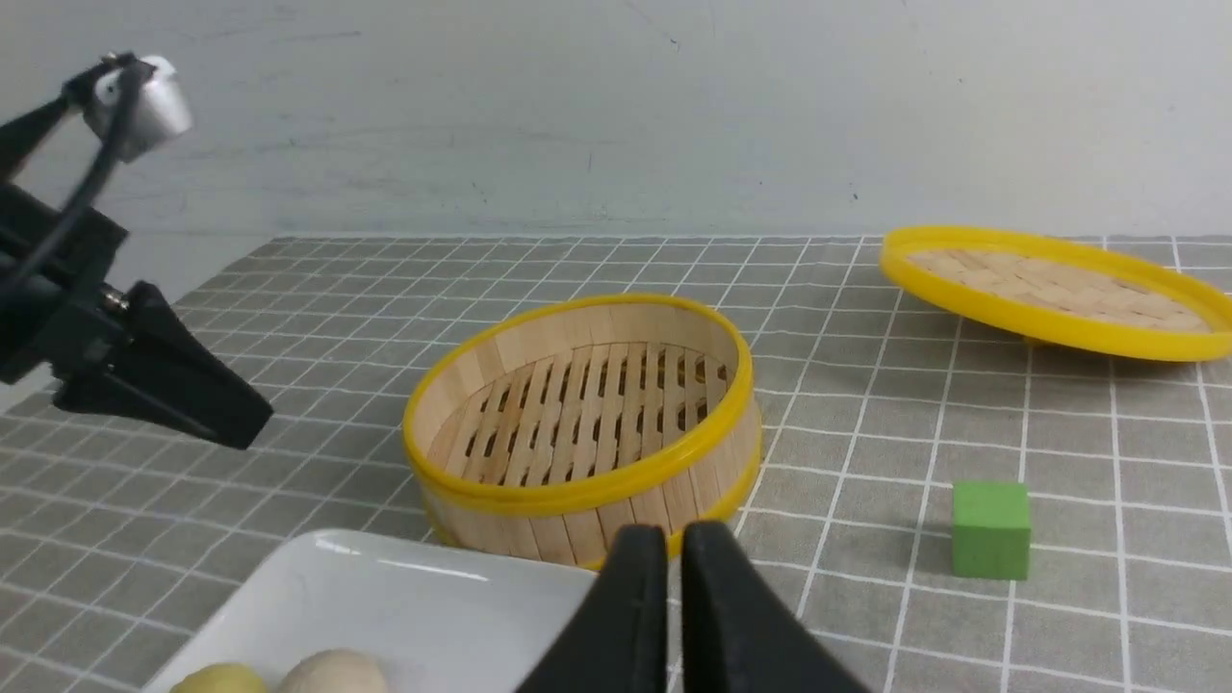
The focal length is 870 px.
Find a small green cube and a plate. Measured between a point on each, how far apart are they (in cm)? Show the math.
Small green cube: pixel (989, 503), depth ≈ 43.2 cm
Plate: pixel (455, 612), depth ≈ 47.8 cm
Difference across the image ≈ 28.1 cm
Depth difference = 47.8 - 43.2 = 4.6 cm
Distance = √(difference across the image² + depth difference²) = √(28.1² + 4.6²) = 28.5 cm
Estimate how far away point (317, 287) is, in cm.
94.1
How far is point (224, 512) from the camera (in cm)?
61.1
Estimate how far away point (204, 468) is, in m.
0.668
